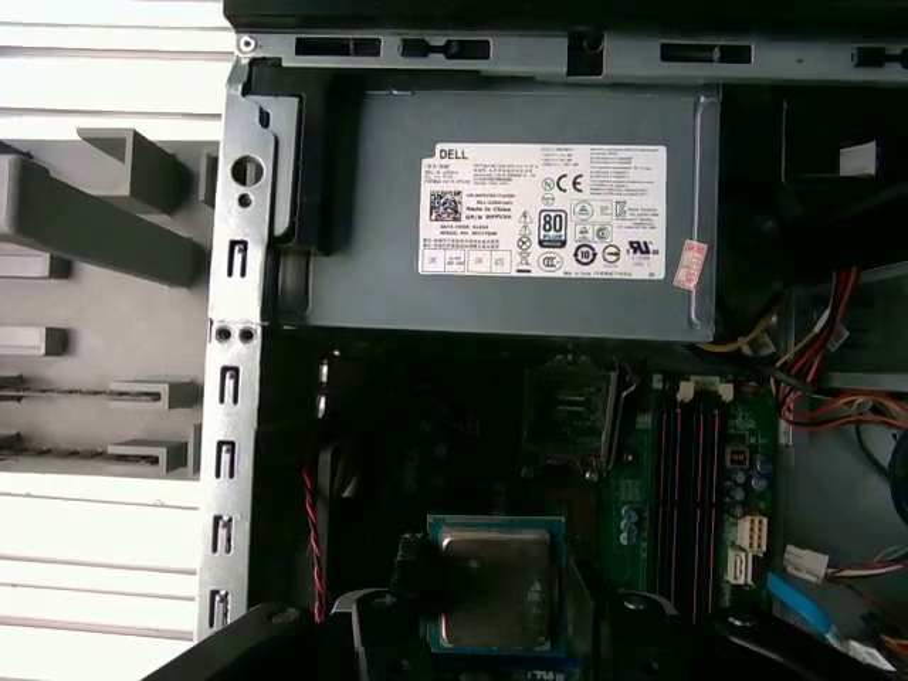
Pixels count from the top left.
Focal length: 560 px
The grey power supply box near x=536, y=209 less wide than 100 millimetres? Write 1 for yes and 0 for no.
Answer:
1
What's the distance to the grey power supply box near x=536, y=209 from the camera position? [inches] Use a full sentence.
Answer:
The estimated depth of the grey power supply box near x=536, y=209 from the camera is 7.0 inches.
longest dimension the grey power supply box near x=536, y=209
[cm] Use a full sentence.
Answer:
The real-world length of the grey power supply box near x=536, y=209 comes to approximately 11.5 centimetres.
